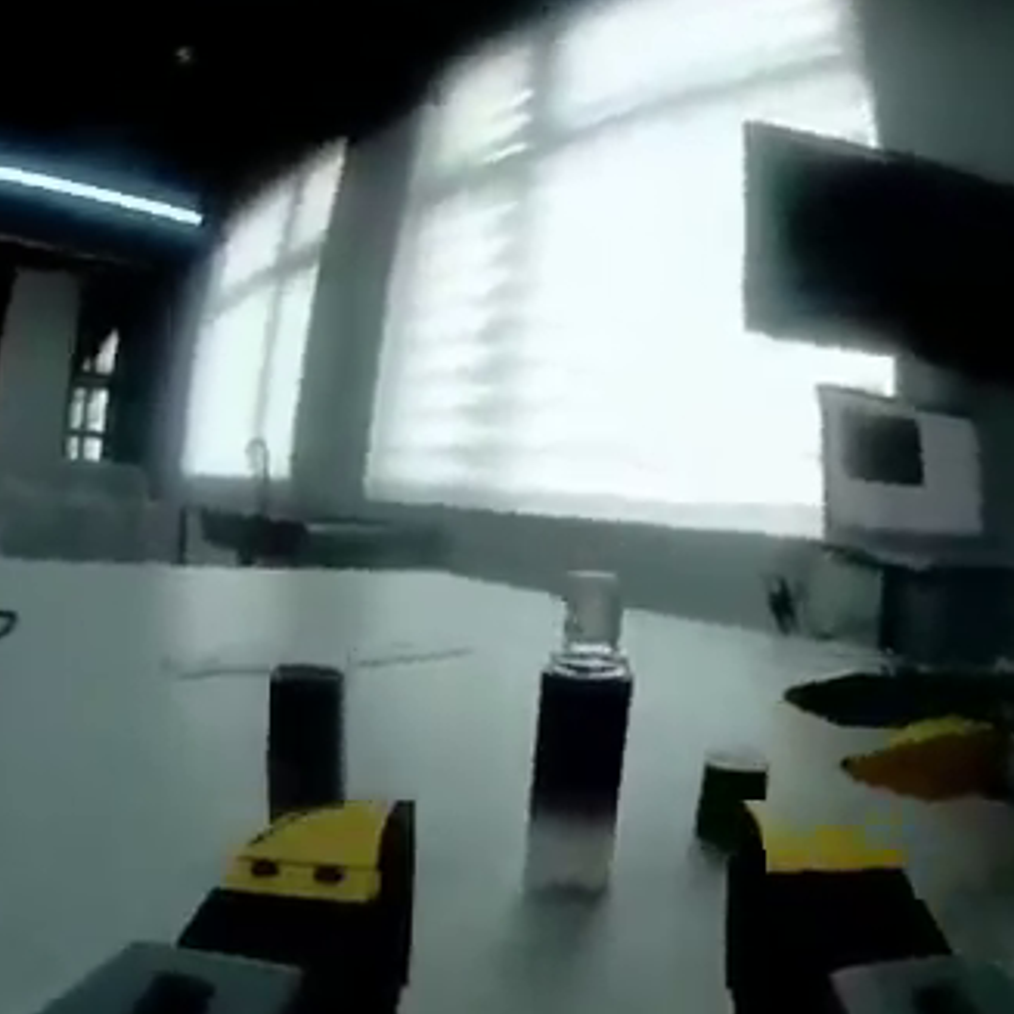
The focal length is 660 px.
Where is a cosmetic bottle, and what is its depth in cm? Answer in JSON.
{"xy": [578, 776], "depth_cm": 20.7}
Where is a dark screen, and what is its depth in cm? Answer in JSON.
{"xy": [907, 268], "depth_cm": 86.6}
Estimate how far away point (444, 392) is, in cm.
212.8
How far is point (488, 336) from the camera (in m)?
2.008
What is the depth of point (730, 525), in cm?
142.9
